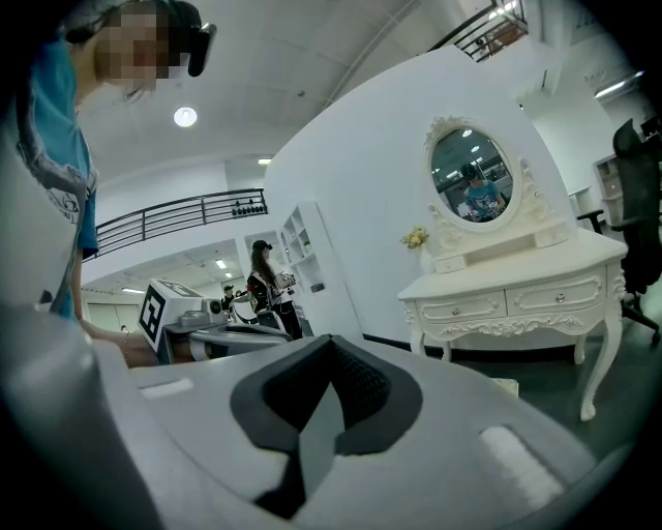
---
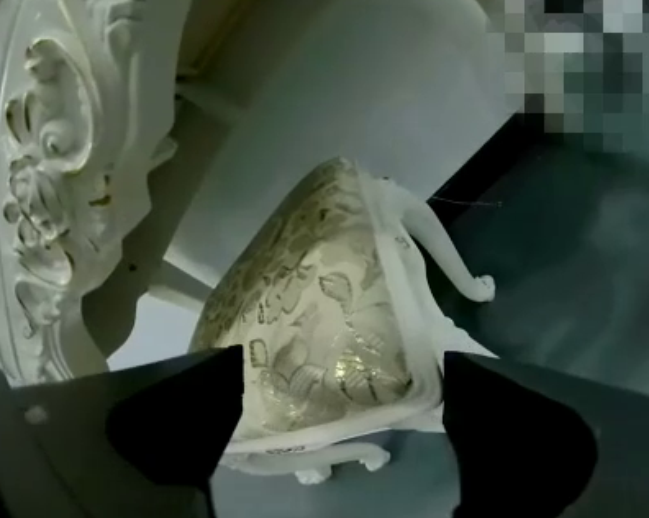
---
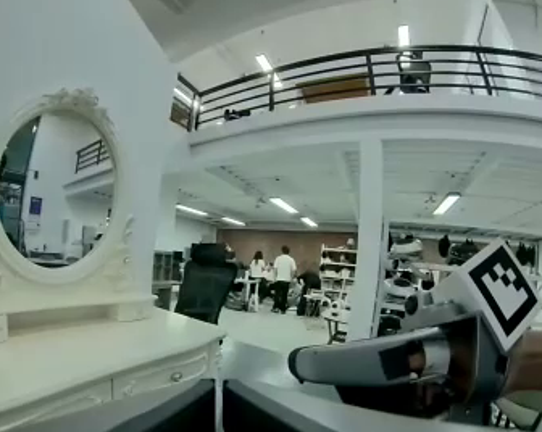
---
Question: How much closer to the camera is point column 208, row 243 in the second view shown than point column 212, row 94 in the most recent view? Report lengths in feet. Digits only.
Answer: 10.9

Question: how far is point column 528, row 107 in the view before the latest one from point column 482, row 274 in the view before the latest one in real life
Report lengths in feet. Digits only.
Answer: 1.5

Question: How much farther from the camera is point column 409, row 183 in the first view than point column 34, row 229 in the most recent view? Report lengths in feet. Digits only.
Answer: 1.2

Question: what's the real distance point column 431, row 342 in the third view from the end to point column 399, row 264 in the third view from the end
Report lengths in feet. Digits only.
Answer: 2.4

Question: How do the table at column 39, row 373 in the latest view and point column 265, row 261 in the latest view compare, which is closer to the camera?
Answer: table at column 39, row 373 in the latest view

